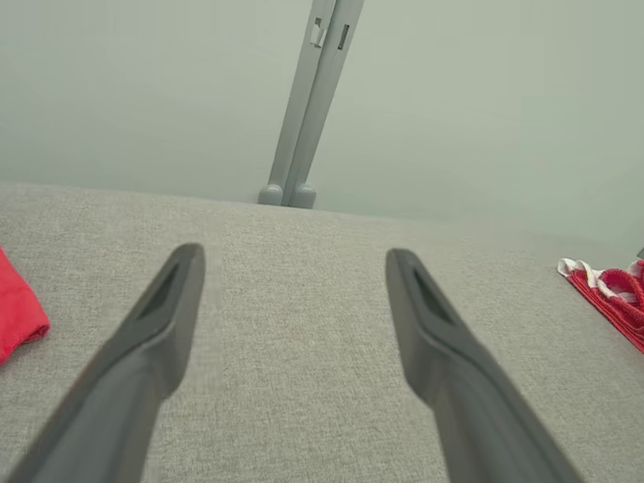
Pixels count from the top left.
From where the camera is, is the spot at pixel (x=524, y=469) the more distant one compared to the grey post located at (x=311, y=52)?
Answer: no
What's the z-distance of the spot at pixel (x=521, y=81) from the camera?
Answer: 803 millimeters
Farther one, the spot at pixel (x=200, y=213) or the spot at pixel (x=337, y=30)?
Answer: the spot at pixel (x=337, y=30)
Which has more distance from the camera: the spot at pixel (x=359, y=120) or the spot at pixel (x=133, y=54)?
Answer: the spot at pixel (x=359, y=120)
